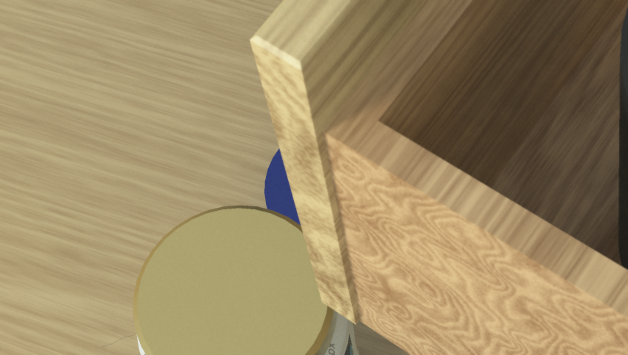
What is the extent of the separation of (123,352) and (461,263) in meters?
0.31

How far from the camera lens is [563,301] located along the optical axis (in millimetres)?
238

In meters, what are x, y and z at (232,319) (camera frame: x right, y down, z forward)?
(-0.027, 0.046, 0.403)

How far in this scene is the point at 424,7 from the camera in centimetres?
25.7

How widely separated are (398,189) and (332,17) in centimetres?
4.0

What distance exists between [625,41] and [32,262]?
1.187ft

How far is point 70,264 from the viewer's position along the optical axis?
1.830ft

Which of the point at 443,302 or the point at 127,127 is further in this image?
the point at 127,127

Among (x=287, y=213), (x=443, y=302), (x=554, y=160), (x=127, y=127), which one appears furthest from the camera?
(x=127, y=127)

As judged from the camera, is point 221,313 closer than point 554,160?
No

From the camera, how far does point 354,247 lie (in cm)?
29.8

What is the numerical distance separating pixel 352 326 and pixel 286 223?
5.1 cm

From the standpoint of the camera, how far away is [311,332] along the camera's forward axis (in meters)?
0.40

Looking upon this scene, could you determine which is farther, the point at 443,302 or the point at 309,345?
the point at 309,345

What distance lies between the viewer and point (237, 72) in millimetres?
592

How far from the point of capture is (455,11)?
256 millimetres

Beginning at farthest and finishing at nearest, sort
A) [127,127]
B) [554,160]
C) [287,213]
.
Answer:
[127,127] > [287,213] > [554,160]

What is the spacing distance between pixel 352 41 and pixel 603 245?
146 millimetres

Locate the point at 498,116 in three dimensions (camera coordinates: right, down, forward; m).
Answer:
(0.049, -0.016, 0.327)

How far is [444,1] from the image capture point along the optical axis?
25.7cm

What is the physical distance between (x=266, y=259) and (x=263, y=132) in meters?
0.17

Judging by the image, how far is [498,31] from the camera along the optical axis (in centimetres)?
28.5

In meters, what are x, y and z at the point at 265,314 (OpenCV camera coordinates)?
(-0.016, 0.045, 0.403)
